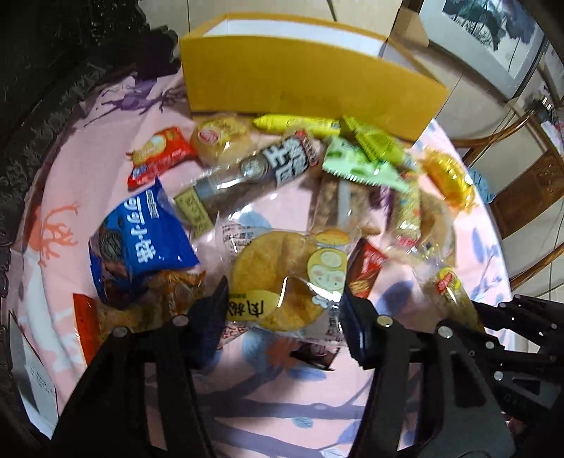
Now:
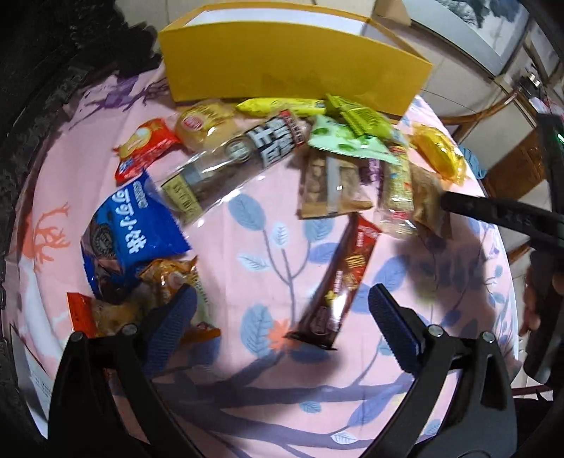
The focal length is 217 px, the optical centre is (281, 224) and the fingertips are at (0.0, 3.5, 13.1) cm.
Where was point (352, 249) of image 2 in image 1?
[357, 275]
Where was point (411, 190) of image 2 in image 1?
[419, 217]
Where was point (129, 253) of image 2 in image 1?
[138, 261]
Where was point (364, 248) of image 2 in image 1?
[368, 274]
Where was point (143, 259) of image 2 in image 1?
[151, 269]
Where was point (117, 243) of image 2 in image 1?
[126, 250]
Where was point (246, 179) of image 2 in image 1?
[258, 197]
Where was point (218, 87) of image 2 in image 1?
[236, 100]
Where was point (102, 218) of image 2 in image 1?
[112, 224]
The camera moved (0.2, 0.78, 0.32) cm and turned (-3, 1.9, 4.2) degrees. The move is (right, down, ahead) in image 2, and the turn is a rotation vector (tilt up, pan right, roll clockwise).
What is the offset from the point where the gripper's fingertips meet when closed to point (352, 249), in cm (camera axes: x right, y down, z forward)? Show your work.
In image 1: (357, 275)
Lens distortion: small
Corrected for the turn = (357, 275) rotated by (3, -1.9, -4.2) degrees = (351, 257)
Parallax in y = 257 − 249 = 8 px, too small to triangulate
Depth by eye ≈ 16.7 cm
Right of the camera ≈ 5.7 cm
Down from the camera ≈ 2.1 cm
Offset = (right, down, depth) − fingertips = (5.7, 2.1, 16.7) − (0.0, 3.5, 13.1) = (5.7, -1.4, 3.6) cm
Between the fingers? no
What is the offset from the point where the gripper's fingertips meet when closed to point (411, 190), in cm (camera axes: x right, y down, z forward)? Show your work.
In image 1: (419, 217)
Lens distortion: too large to triangulate
Depth by eye ≈ 20.4 cm
Right of the camera ≈ 14.2 cm
Down from the camera ≈ -3.7 cm
Offset = (right, down, depth) − fingertips = (14.2, -3.7, 20.4) − (0.0, 3.5, 13.1) = (14.2, -7.2, 7.3) cm
Between the fingers? no
